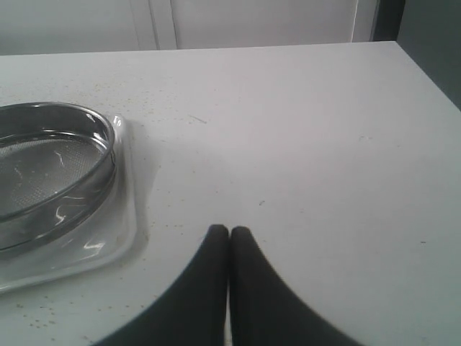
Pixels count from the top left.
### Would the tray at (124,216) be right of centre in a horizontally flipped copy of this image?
Yes.

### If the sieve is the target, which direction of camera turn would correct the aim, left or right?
Left.

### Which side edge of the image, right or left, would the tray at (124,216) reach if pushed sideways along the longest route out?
Right.

